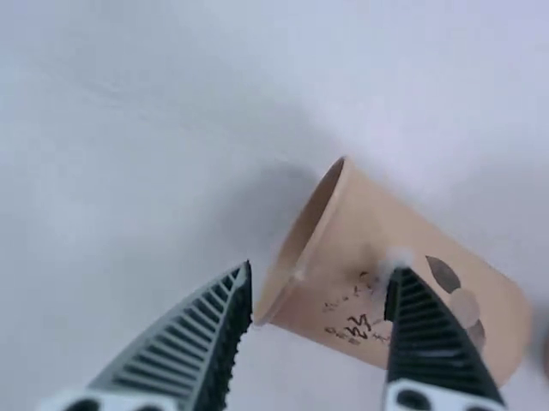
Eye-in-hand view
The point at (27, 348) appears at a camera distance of 220 millimeters.
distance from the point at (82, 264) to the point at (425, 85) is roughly 191 millimeters
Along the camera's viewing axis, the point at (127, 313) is 206 millimeters out.
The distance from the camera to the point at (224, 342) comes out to 97 millimeters.
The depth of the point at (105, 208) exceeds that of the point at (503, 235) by 32 millimeters.
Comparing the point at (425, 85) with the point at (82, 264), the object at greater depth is the point at (82, 264).
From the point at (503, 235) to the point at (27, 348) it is 255 millimeters.
